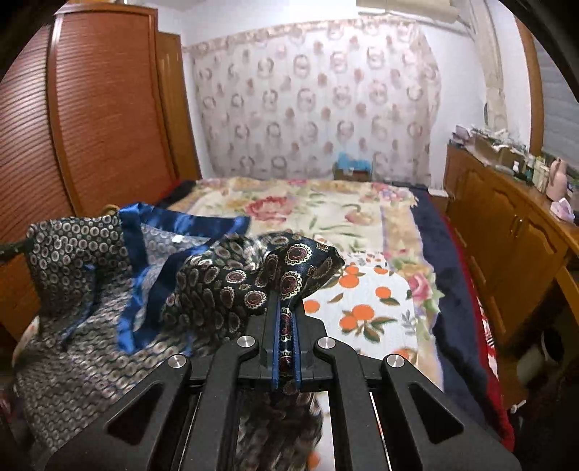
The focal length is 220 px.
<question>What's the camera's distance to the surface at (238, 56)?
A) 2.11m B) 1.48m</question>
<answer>B</answer>
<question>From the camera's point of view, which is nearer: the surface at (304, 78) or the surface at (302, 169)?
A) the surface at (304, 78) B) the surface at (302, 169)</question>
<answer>A</answer>
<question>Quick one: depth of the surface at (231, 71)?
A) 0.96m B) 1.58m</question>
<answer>B</answer>
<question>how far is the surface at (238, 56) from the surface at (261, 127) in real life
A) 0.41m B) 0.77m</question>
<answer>B</answer>
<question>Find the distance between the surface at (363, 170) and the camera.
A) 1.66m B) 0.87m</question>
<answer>A</answer>
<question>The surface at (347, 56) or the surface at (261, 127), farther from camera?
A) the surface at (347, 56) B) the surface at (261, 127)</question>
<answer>B</answer>
